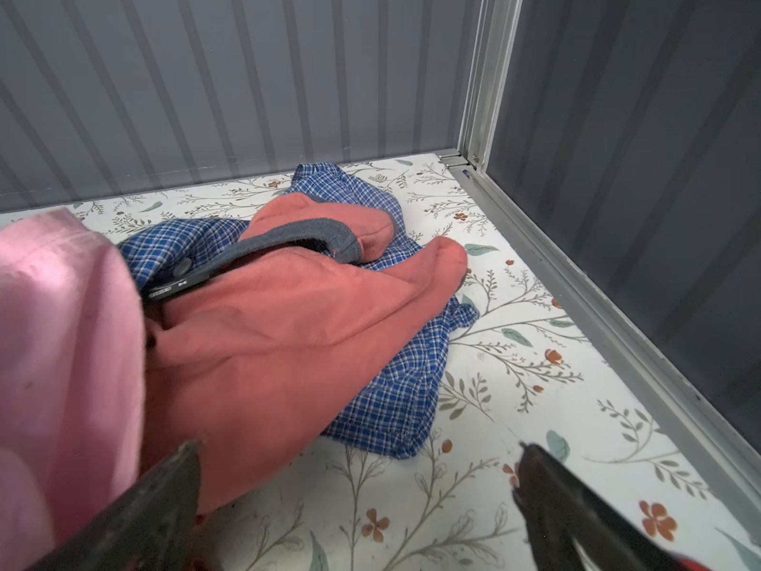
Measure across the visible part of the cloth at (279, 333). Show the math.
Physical size ≈ 9.5 cm
Edges: (220, 275), (348, 402)
Size in the image = √((348 - 220)² + (402 - 275)²) = 180 px
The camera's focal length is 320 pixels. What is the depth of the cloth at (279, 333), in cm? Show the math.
Depth = focal length × physical size / size in the image = 320 × 9.5 / 180 = 16.9 cm
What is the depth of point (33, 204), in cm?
45.4
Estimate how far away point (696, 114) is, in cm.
22.7
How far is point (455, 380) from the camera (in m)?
0.22
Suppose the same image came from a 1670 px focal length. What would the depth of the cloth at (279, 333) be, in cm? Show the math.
Depth = focal length × physical size / size in the image = 1670 × 9.5 / 180 = 88.1 cm
